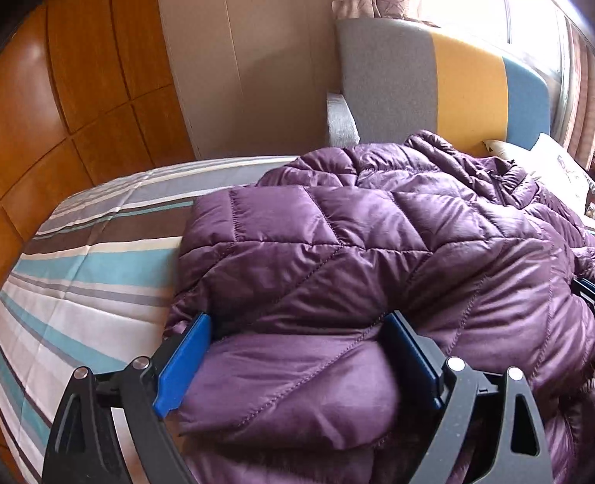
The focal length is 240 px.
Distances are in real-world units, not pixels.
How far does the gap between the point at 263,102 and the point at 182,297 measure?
1.237m

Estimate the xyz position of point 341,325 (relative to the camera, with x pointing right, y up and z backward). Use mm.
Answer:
(20, -38, -102)

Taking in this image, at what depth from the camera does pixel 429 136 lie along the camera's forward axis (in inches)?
8.62

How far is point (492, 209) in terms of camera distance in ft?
0.489

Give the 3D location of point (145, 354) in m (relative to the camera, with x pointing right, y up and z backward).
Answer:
(-0.101, -0.073, -0.122)

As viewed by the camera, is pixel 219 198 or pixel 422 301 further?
pixel 219 198

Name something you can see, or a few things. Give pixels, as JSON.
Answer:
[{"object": "striped bed", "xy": [87, 272]}]

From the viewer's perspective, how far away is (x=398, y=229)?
0.118m

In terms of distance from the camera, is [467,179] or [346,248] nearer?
[346,248]

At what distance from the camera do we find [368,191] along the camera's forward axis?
14.5 centimetres

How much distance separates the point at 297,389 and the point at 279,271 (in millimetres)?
53

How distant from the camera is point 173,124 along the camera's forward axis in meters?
1.109

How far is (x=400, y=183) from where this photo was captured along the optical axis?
0.561ft

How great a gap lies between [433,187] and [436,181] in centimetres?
1.0

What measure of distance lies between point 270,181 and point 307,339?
127mm

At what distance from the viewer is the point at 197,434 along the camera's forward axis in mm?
66

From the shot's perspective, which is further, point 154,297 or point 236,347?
point 154,297

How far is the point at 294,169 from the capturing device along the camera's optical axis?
189mm
